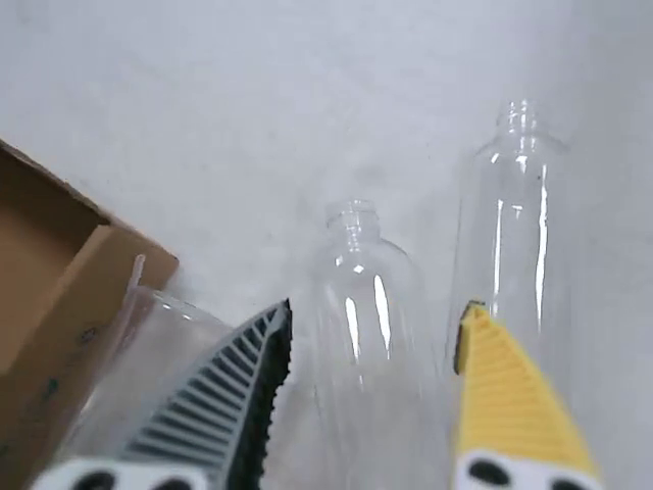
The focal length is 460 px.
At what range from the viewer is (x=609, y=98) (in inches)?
8.24

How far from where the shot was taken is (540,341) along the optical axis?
0.183 metres

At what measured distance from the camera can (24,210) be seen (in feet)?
0.834

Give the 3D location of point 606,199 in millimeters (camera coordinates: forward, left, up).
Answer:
(195, -118, 21)

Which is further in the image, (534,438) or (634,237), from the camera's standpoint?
(634,237)

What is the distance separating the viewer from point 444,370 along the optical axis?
0.614ft

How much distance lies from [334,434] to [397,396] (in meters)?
0.030

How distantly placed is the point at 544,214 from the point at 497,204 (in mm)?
19

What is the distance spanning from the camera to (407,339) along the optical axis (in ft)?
0.628

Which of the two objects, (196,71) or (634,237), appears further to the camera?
(196,71)

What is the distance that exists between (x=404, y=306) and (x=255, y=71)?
0.151 metres

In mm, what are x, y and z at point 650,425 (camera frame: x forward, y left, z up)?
(166, -117, -63)

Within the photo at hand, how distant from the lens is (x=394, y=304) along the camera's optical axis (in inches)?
7.73

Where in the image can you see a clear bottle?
(357,265)

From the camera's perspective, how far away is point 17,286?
0.799 ft

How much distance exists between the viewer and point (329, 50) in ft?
0.811

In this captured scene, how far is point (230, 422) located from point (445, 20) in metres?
0.228
